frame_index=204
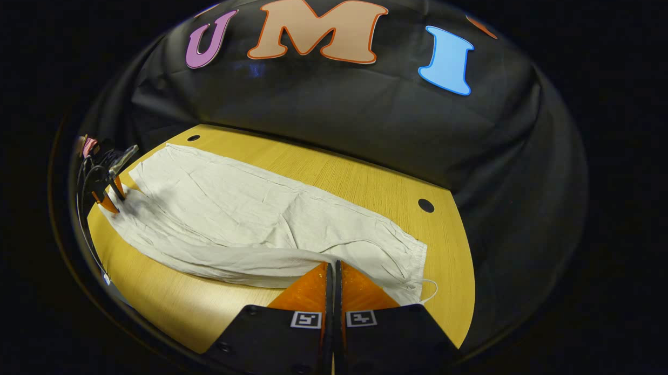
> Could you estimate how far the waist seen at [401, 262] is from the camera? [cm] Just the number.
26.2
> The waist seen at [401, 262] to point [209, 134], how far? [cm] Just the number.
73.1
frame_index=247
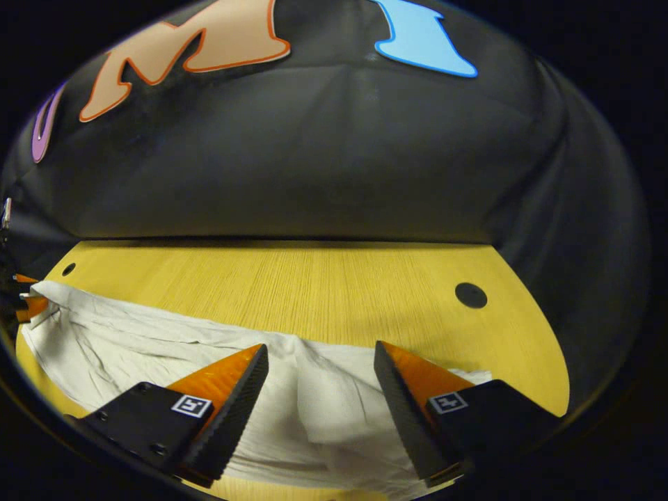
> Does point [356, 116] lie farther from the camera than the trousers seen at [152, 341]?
Yes
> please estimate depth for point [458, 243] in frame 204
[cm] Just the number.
32.7
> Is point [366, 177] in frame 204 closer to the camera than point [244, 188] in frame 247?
No
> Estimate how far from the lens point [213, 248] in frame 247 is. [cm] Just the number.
30.6
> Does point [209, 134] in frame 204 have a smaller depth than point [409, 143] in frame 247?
No
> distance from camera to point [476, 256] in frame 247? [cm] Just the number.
33.4
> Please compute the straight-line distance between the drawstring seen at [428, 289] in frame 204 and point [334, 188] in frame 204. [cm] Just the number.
31.9
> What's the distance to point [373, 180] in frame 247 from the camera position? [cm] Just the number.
27.1
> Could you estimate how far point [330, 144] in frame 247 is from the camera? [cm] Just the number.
23.9
